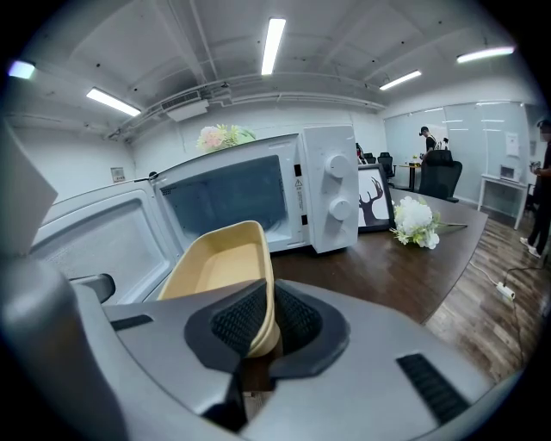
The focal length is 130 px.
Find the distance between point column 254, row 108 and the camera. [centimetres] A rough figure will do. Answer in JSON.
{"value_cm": 281}

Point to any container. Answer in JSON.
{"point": [214, 262]}

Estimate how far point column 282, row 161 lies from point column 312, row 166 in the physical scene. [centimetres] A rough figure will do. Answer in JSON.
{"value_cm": 6}

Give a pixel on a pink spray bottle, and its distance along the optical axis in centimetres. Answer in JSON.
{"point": null, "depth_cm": null}

